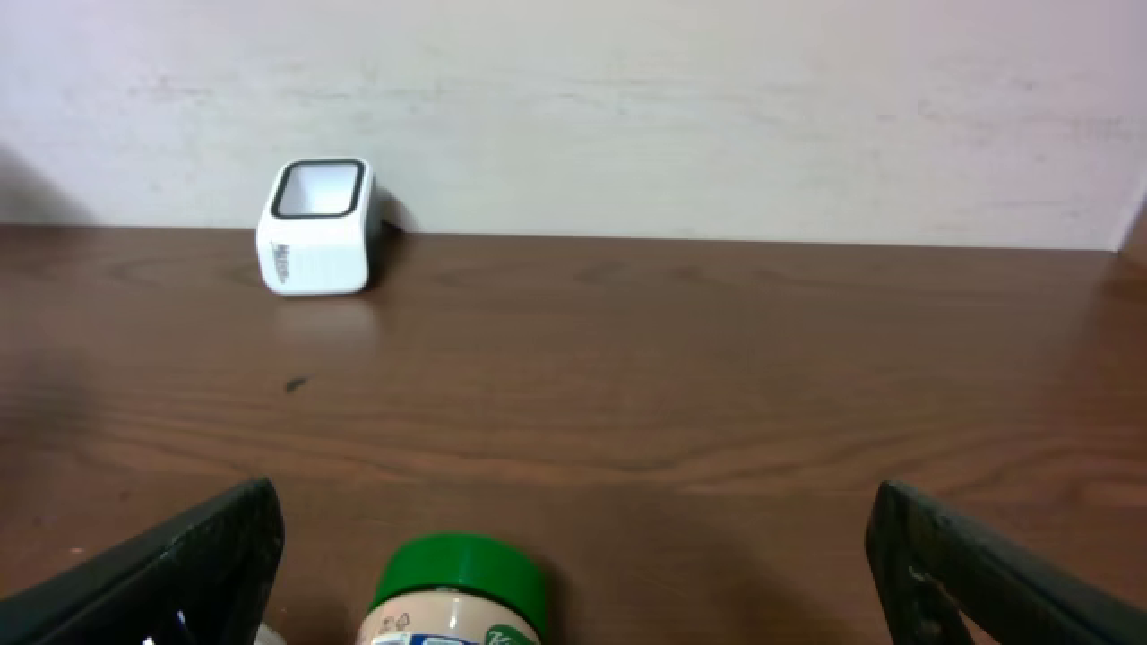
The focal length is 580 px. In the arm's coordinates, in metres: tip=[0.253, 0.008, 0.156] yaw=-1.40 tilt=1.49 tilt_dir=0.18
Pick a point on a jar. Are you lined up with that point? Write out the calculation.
Jar: at (459, 597)
Going straight down, the gripper lands: below the picture
Gap right in the picture ~ -0.039 m
Gap up in the picture ~ 0.056 m
Picture right, in the arm's axes = (cos(yaw), sin(yaw)) = (cos(-1.40), sin(-1.40)) = (0.170, -0.985)
Picture up, in the arm's axes = (-sin(yaw), cos(yaw)) = (0.985, 0.170)
Move = gap right * picture right + gap up * picture up = -0.039 * (0.170, -0.985) + 0.056 * (0.985, 0.170) = (0.049, 0.048) m
Target = tip + move = (0.253, 0.008) + (0.049, 0.048) = (0.302, 0.056) m
Distance to move = sqrt(0.049**2 + 0.048**2) = 0.069 m
Lined up (within 0.02 m)? 0.069 >= 0.02, so no
